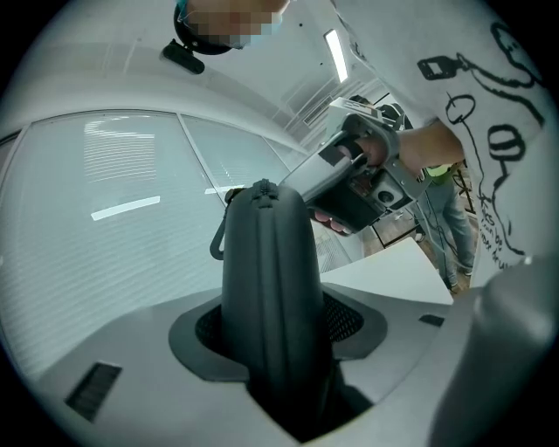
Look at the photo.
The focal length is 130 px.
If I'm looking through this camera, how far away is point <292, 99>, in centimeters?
Roughly 233 cm from the viewpoint.

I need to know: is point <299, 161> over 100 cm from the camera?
yes

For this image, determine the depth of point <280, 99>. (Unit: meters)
That's 2.18 m.

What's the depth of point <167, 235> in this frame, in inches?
16 in, roughly.

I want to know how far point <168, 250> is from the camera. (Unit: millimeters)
Approximately 374 mm.

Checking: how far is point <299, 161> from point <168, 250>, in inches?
approx 91 in

